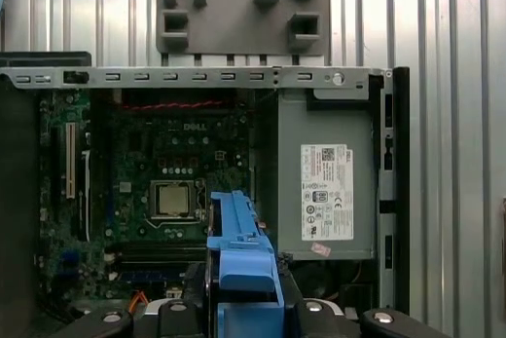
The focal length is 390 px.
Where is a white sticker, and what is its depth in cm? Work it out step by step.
Pixel: (326, 163)
Edges: (326, 145), (327, 240)
Size in the image = √((327 - 326)² + (240 - 145)²) = 95 px
Actual size ≈ 7.7 cm
Depth = focal length × actual size / size in the image = 390 × 7.7 / 95 = 31.6 cm
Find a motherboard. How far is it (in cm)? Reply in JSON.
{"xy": [131, 171], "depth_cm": 44.8}
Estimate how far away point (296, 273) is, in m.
0.459
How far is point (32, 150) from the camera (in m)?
0.430
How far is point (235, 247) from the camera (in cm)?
15.3
